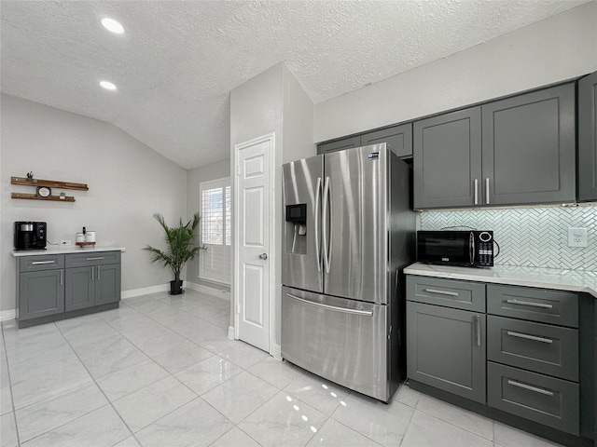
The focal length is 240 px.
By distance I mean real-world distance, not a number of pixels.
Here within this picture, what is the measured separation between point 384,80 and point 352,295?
2.10 m

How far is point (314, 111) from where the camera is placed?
2.84 meters

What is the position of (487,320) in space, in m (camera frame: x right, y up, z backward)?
(1.24, -0.64, -1.56)

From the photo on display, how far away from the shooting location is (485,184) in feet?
6.06

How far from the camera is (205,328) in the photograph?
3055mm

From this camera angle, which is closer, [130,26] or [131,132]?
[130,26]

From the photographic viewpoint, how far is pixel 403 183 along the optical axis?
2.02 meters

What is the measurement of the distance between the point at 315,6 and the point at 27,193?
14.7ft

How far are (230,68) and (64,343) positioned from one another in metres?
3.55

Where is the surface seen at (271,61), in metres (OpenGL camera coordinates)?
(-0.27, 1.63, -2.39)

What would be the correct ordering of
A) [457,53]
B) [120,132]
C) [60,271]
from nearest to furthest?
[457,53] < [60,271] < [120,132]

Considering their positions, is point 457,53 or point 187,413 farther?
point 457,53

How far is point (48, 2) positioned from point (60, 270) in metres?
3.05

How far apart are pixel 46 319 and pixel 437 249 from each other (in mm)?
4895

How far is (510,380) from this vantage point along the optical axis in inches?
58.7

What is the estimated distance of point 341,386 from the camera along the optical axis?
1953mm

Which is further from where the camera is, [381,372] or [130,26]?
[130,26]

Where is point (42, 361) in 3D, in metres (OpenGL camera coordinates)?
(-2.45, -1.32, -2.27)

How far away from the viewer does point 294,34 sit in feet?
6.91

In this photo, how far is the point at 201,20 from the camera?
6.90 ft

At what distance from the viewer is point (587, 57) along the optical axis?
1.56 m

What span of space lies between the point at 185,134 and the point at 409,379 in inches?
174

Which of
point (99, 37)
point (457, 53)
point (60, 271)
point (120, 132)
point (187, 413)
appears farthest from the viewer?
point (120, 132)
